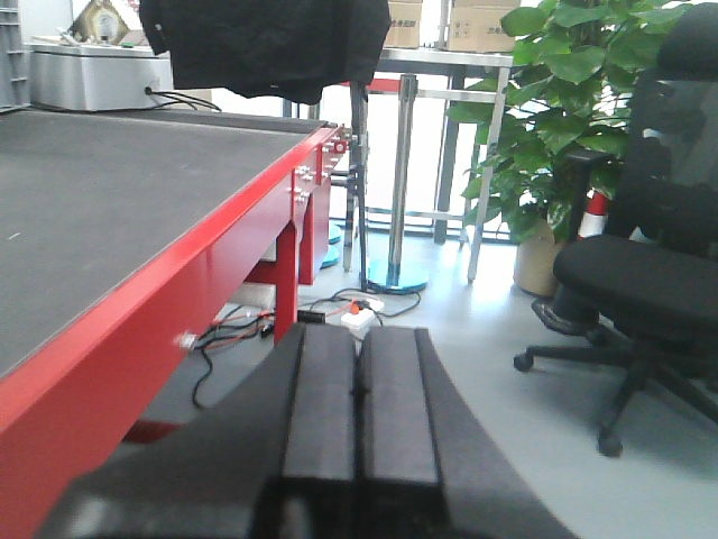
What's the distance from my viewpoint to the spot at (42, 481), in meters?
In camera coordinates, the spot at (42, 481) has a depth of 0.32 m.
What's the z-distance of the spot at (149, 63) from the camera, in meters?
From the lens, the spot at (149, 63) is about 1.47 m away.
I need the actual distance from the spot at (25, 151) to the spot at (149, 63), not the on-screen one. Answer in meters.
As the crow flies, the spot at (25, 151) to the spot at (149, 63) is 0.64 m.
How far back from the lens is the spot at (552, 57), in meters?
The distance between the lens and the spot at (552, 57) is 1.96 m.
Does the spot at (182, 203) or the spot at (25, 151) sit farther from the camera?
Between the spot at (182, 203) and the spot at (25, 151), the one lying at greater depth is the spot at (25, 151).
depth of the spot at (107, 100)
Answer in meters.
Looking through the camera, the spot at (107, 100) is about 1.39 m away.
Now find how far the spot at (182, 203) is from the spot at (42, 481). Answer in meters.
The 3D distance between the spot at (42, 481) and the spot at (182, 203) comes to 0.43 m.
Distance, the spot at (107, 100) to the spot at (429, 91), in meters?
In the real scene, the spot at (107, 100) and the spot at (429, 91) are separated by 1.31 m, point to point.
